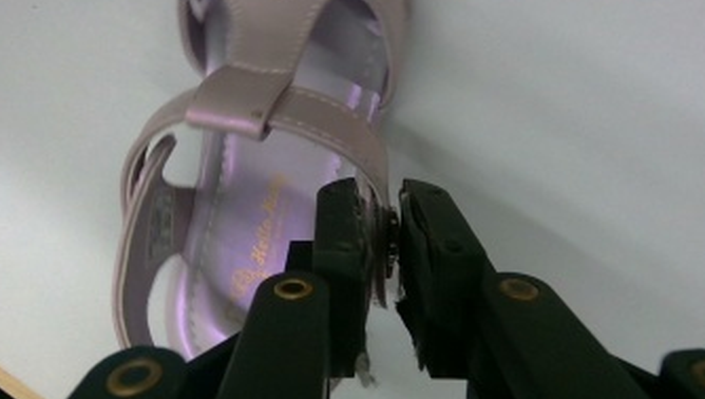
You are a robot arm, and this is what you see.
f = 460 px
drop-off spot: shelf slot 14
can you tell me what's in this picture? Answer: a black gripper is closing on the strap of a shiny purple-pink sandal that's lying on a pale surface.
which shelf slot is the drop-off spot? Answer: it's shelf slot 14.
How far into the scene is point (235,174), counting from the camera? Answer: about 14.7 centimeters
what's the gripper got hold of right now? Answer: it's got the side of a strap between its fingers.
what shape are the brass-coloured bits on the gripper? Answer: they're round, like little rings.
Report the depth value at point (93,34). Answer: about 16.4 centimeters
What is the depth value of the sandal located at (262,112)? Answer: about 8.3 centimeters
